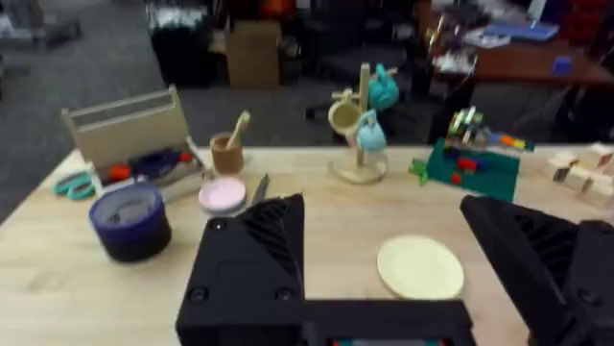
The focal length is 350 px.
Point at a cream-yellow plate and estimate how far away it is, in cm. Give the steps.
Pixel: (420, 267)
Edges: (377, 267), (462, 267)
Span in the image = 462 - 377 = 85 px
Physical span ≈ 12.0 cm
Depth = focal length · physical span / span in the image = 350 · 12.0 / 85 = 49.4 cm
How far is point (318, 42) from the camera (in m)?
2.229
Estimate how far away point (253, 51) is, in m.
3.064
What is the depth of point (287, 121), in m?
2.694
